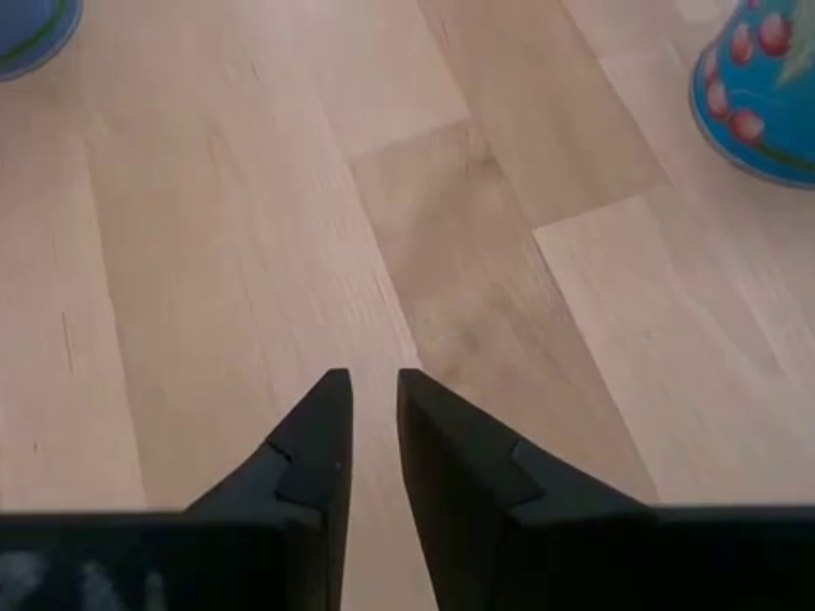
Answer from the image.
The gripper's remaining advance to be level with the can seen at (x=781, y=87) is 6.4cm.
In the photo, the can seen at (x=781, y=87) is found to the right of the gripper.
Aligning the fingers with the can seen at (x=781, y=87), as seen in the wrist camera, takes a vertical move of 5.9cm up.
